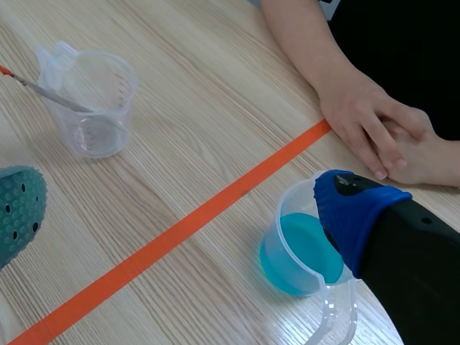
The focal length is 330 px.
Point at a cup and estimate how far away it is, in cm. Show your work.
Pixel: (97, 80)
Edge pixels: (74, 152), (90, 51)
Size in pixels = sqrt((90 - 74)^2 + (152 - 51)^2) = 102 px
True size: about 10.8 cm
Depth = focal length * true size / size in pixels = 330 * 10.8 / 102 = 34.9 cm
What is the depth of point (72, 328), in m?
0.278
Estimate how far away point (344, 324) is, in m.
0.238
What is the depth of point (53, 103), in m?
0.309
